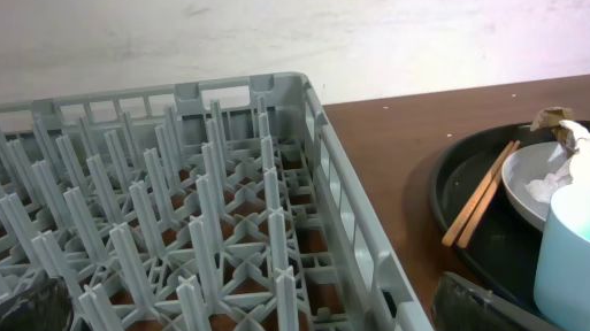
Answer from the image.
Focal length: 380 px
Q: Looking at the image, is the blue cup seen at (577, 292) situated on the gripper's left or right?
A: right
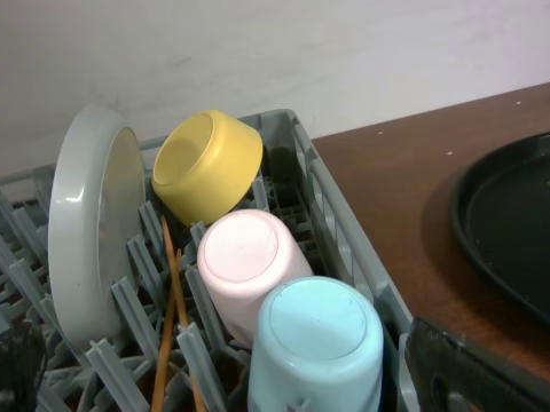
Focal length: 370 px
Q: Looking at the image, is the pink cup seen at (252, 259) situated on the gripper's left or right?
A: right
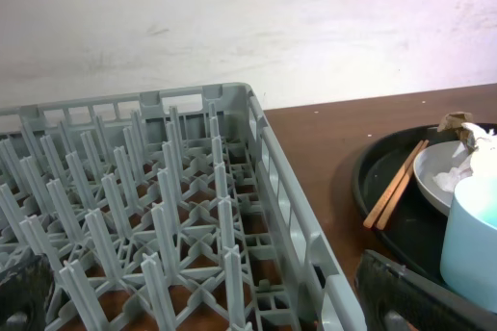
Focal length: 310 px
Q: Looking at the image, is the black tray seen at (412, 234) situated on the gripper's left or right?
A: right
